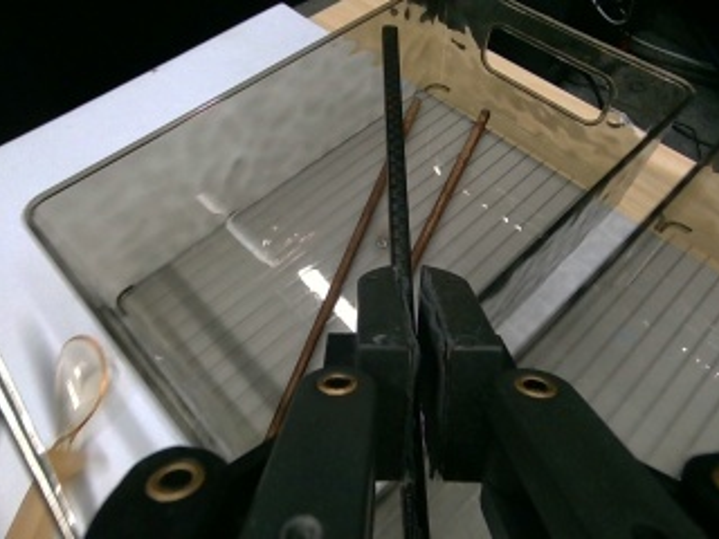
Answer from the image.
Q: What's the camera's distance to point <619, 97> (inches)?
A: 10.0 in
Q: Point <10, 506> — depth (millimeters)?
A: 205 mm
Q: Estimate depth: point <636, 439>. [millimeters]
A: 211 mm
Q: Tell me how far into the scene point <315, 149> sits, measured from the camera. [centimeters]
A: 29.7 cm
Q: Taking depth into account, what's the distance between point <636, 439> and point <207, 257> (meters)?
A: 0.227 m
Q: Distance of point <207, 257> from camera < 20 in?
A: yes
